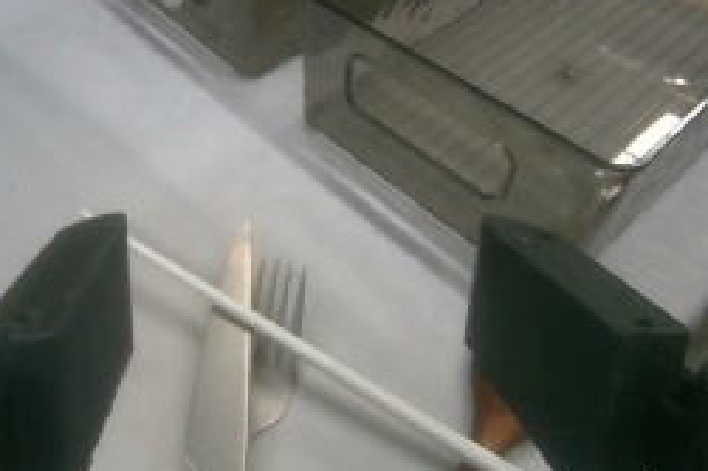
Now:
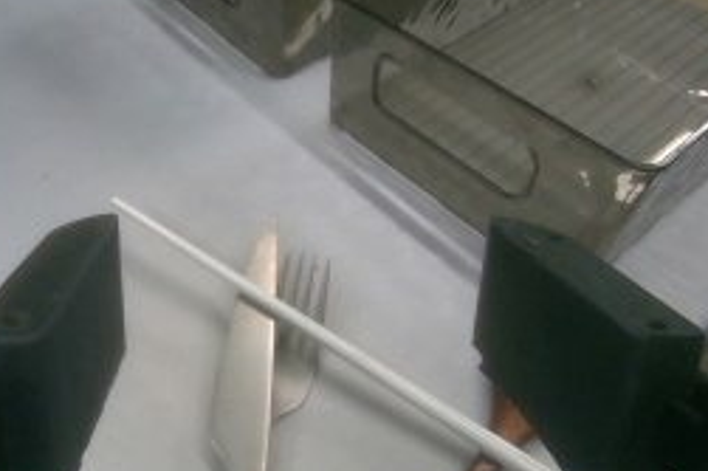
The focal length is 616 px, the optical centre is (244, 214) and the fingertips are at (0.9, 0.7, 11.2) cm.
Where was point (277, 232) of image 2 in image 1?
[252, 239]
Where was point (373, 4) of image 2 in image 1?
[343, 2]
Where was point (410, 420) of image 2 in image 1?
[391, 431]
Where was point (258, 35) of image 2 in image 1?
[229, 34]
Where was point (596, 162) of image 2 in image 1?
[572, 161]
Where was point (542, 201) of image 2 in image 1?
[520, 201]
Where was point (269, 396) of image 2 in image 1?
[246, 411]
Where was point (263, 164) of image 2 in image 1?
[237, 168]
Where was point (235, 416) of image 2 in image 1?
[211, 433]
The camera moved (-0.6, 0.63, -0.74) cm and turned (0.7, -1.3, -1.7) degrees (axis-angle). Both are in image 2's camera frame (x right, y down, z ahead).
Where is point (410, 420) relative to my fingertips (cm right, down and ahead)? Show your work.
Match in image 1: (391, 431)
Lens distortion: small
With the camera's turn undone = (391, 431) rotated by (-0.7, 1.3, 1.7) degrees = (400, 445)
Parallax in y = 445 − 420 = 25 px
Pixels from centre = 445 − 214 = 231 px
Depth = (focal length × move down − pixels from centre × move ahead) / parallax = (616 × 0.63 − 231 × (-0.74)) / 25 = (388.08 − (-170.94)) / 25 = 559.02 / 25 = 22.4 cm
Right of the camera = (x − centre x) × depth / focal length = (410 − 244) × 22.4 / 616 = 6.0 cm
Down from the camera = (y − centre y) × depth / focal length = (420 − 214) × 22.4 / 616 = 7.5 cm
Offset = (right, down, depth) − fingertips = (6.0, 7.5, 22.4) − (0.9, 0.7, 11.2) = (5.1, 6.8, 11.2) cm
Between the fingers? no
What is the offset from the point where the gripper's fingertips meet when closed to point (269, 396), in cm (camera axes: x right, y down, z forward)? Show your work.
Match in image 1: (246, 411)
Lens distortion: small
With the camera's turn undone = (246, 411) rotated by (-0.7, 1.3, 1.7) degrees = (254, 420)
Parallax in y = 420 − 396 = 24 px
Pixels from centre = 420 − 214 = 206 px
Depth = (focal length × move down − pixels from centre × move ahead) / parallax = (616 × 0.63 − 206 × (-0.74)) / 24 = (388.08 − (-152.44)) / 24 = 540.52 / 24 = 22.5 cm
Right of the camera = (x − centre x) × depth / focal length = (269 − 244) × 22.5 / 616 = 0.9 cm
Down from the camera = (y − centre y) × depth / focal length = (396 − 214) × 22.5 / 616 = 6.6 cm
Offset = (right, down, depth) − fingertips = (0.9, 6.6, 22.5) − (0.9, 0.7, 11.2) = (0.0, 5.9, 11.3) cm
Between the fingers? no
